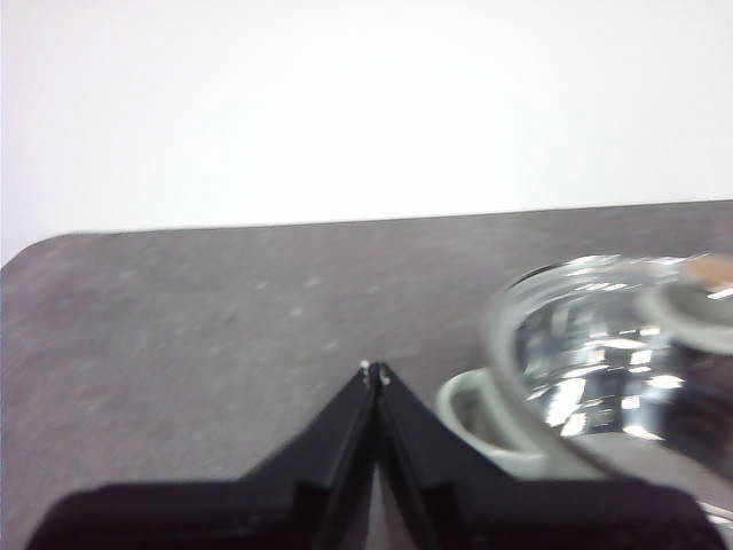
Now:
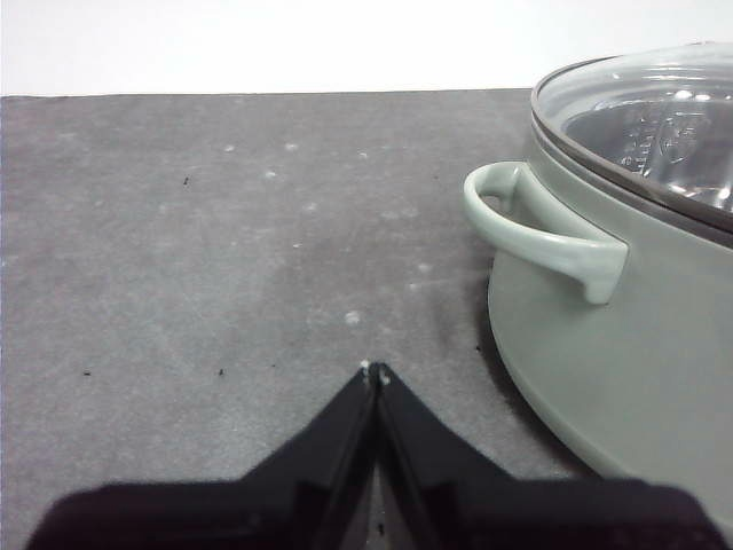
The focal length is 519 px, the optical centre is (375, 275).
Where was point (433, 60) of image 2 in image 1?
[431, 191]
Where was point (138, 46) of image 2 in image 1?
[183, 191]
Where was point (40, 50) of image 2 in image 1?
[101, 197]
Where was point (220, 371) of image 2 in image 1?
hidden
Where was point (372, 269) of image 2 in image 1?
hidden
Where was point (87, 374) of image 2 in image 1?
hidden
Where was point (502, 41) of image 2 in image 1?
[489, 175]
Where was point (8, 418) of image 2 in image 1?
out of view
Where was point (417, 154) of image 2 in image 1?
[418, 287]
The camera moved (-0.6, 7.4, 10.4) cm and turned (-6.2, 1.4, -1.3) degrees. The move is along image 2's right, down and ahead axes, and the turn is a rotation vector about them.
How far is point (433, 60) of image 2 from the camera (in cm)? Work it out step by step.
Match in image 1: (431, 191)
Lens distortion: small
Corrected for the turn = (431, 191) rotated by (6.2, -1.4, 1.3) degrees = (422, 134)
Parallax in y = 134 - 60 = 74 px
Pixels from centre = 134 - 275 = -141 px
Depth = (focal length * move down - pixels from centre * move ahead) / parallax = (519 * 7.4 - (-141) * 10.4) / 74 = (3840.6 - (-1466.4)) / 74 = 5307 / 74 = 71.7 cm
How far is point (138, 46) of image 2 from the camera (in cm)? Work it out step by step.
Match in image 1: (183, 191)
Lens distortion: small
Corrected for the turn = (183, 191) rotated by (6.2, -1.4, 1.3) degrees = (166, 126)
Parallax in y = 126 - 46 = 80 px
Pixels from centre = 126 - 275 = -149 px
Depth = (focal length * move down - pixels from centre * move ahead) / parallax = (519 * 7.4 - (-149) * 10.4) / 80 = (3840.6 - (-1549.6)) / 80 = 5390.2 / 80 = 67.4 cm
